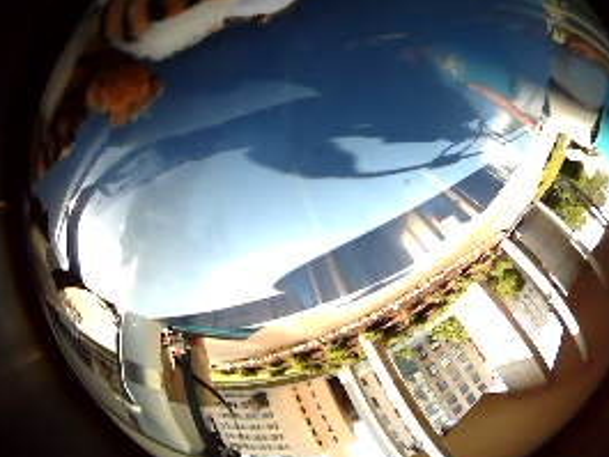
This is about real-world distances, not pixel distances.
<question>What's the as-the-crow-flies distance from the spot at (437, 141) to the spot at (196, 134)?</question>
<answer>18.0 centimeters</answer>
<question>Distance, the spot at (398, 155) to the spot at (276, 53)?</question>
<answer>10.9 centimeters</answer>
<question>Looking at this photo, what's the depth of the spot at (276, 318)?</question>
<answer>28.2 centimeters</answer>
